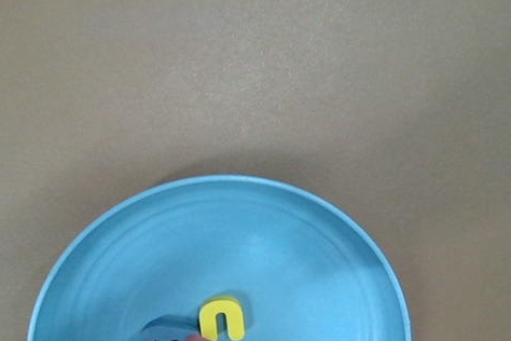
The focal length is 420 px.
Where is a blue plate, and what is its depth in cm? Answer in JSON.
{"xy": [316, 288], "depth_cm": 23.0}
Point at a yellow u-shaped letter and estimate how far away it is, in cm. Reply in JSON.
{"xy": [215, 307], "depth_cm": 22.3}
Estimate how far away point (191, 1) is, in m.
0.206
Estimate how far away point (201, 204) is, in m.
0.213
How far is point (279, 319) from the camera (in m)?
0.234
